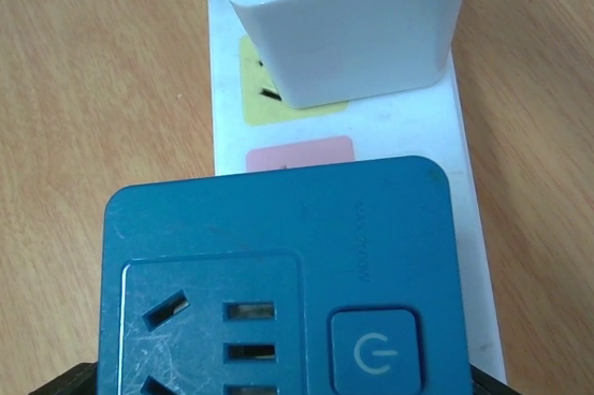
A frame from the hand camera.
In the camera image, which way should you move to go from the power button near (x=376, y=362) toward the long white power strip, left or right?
left
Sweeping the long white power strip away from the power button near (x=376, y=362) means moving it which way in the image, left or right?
left
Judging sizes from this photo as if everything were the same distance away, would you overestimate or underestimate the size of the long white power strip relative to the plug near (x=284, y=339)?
underestimate
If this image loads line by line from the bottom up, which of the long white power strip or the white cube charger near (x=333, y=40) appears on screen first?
the long white power strip
